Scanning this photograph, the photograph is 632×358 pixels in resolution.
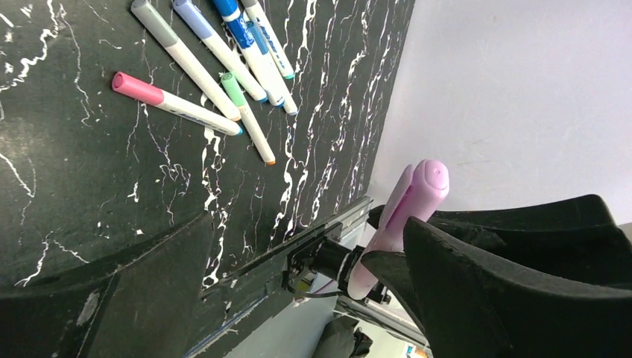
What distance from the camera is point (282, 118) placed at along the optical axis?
373 millimetres

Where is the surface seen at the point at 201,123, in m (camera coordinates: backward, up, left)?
(-0.263, 0.048, 0.089)

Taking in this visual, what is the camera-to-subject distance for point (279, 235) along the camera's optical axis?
1.505 ft

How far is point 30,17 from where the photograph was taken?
0.514 feet

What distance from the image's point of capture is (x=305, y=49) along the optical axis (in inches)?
14.55

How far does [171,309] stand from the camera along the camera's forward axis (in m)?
0.11

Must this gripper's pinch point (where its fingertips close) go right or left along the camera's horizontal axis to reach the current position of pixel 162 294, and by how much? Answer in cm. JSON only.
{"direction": "left", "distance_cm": 4.5}

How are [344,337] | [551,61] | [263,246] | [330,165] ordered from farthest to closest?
[344,337], [551,61], [330,165], [263,246]

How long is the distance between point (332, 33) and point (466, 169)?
0.46 m

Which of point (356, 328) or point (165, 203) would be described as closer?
point (165, 203)

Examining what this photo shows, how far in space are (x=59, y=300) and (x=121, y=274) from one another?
20 millimetres

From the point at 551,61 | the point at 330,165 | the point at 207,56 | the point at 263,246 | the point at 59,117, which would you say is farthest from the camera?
the point at 551,61

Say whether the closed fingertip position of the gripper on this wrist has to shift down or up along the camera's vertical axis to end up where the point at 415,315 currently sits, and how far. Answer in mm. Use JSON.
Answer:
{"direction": "down", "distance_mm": 53}

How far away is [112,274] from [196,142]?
0.676ft

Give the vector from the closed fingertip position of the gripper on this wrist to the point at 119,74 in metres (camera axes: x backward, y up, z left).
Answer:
(-0.048, 0.085, 0.116)

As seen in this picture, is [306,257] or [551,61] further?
[551,61]

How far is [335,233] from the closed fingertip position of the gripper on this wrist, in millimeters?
512

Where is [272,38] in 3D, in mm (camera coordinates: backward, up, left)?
(-299, 134, 35)

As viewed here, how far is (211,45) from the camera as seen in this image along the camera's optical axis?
0.811 ft

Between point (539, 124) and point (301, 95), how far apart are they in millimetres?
518

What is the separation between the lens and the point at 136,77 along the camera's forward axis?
21.0cm

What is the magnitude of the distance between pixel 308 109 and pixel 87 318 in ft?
1.23

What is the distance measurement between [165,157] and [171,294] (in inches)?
6.62

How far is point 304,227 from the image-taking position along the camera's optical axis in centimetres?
53.0

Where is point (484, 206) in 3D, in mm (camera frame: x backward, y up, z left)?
(-700, -53, -380)

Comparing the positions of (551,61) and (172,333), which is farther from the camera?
(551,61)

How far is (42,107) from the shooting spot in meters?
0.17
